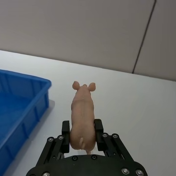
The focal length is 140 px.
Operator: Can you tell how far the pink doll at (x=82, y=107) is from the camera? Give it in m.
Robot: 0.174
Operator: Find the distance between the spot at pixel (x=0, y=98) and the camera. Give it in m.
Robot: 0.363
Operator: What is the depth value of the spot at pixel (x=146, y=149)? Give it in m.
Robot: 0.301
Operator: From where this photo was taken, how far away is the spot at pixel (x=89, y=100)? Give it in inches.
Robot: 7.2
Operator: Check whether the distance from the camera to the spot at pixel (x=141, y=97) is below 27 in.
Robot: yes
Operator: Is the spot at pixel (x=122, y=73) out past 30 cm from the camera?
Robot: yes
